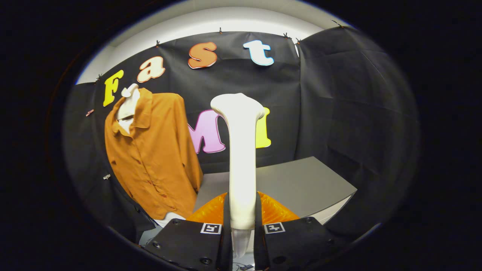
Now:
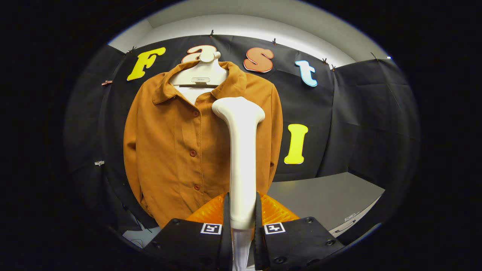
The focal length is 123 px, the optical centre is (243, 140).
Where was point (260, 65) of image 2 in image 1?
[204, 60]
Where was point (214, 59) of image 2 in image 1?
[132, 92]
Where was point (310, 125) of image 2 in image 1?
[273, 106]
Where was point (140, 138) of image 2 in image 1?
[115, 157]
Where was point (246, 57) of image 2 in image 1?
[190, 57]
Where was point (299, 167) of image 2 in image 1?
[267, 150]
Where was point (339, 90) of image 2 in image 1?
[306, 62]
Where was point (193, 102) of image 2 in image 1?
[128, 131]
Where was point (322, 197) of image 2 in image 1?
hidden
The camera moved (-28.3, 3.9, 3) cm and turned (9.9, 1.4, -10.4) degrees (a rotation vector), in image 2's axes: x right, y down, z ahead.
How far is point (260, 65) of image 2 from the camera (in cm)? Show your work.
In image 1: (204, 60)
Lens distortion: too large to triangulate
Depth by eye ≈ 67.2 cm
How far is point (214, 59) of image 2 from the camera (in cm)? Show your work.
In image 1: (132, 92)
Lens distortion: too large to triangulate
Depth by eye ≈ 27.2 cm
